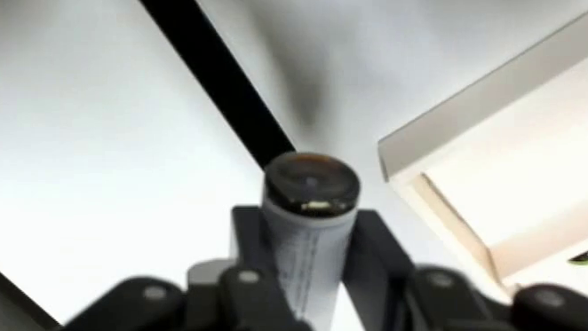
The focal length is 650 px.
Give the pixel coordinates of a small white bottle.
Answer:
(313,262)

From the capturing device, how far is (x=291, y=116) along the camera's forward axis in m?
0.282

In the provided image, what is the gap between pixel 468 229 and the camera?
322 millimetres

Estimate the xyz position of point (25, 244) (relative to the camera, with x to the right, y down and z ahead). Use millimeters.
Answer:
(-138, 41, 319)

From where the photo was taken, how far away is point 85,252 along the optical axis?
325mm

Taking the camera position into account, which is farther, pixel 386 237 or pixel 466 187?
pixel 466 187

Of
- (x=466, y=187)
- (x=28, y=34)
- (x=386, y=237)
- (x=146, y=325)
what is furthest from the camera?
(x=466, y=187)

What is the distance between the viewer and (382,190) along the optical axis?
12.24 inches

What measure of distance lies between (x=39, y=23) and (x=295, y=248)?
0.150 m

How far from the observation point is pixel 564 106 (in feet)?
0.949

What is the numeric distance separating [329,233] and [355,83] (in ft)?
0.395

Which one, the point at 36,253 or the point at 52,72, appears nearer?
the point at 52,72

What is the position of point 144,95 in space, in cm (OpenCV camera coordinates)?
(-6.3, -3.0, 27.1)

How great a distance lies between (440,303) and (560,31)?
17.5cm

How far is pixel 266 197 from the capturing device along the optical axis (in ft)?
0.563

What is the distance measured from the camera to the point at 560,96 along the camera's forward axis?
28.5 centimetres

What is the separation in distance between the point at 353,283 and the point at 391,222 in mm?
161

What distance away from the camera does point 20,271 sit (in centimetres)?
33.0
